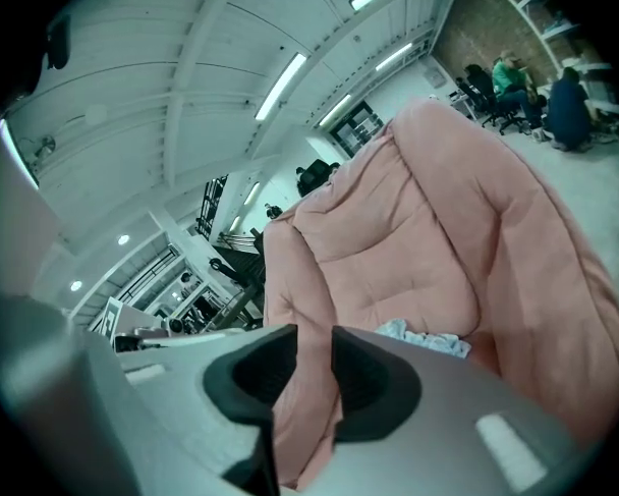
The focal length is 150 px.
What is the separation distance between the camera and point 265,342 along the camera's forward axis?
7.3 cm

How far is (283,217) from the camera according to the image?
560 millimetres

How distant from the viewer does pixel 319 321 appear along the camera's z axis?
1.358 ft

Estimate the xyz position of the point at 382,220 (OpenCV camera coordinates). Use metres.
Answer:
(0.176, -0.067, 0.348)

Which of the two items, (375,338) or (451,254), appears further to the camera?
(451,254)

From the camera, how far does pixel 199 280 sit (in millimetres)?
1871

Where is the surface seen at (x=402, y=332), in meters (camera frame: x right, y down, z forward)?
(0.205, 0.188, 0.282)

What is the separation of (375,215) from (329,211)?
12.8cm

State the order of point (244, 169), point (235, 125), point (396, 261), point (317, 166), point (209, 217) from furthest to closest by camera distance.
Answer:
point (209, 217), point (244, 169), point (235, 125), point (317, 166), point (396, 261)

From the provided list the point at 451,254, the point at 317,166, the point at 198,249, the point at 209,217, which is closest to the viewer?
the point at 451,254

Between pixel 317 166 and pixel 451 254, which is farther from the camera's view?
pixel 317 166

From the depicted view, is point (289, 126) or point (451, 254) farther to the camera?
point (289, 126)

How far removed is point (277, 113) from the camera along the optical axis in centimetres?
250.2

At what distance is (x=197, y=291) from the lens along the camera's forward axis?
1.60 meters

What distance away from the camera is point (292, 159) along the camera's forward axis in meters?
3.92

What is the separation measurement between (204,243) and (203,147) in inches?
92.15

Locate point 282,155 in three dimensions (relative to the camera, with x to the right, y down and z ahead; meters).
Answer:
(-0.772, -2.599, 3.929)

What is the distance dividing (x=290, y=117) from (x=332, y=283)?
4.25 m

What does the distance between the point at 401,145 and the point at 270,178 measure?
184.67 inches

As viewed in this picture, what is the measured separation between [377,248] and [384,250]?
21 mm

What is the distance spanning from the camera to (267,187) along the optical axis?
451.6 cm

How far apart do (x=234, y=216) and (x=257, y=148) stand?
261.4 cm

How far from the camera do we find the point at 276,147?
12.745 feet
